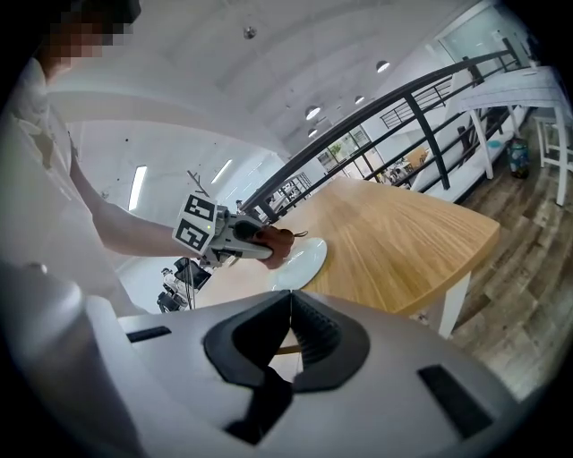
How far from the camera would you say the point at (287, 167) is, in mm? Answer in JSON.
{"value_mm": 884}
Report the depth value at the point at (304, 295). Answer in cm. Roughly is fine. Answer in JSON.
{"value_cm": 10}
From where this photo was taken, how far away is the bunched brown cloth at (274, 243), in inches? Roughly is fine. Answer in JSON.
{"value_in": 11}
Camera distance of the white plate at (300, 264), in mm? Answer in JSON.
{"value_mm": 272}
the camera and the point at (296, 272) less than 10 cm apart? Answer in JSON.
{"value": false}
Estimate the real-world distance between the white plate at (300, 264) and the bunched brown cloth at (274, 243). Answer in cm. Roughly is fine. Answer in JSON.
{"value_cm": 7}
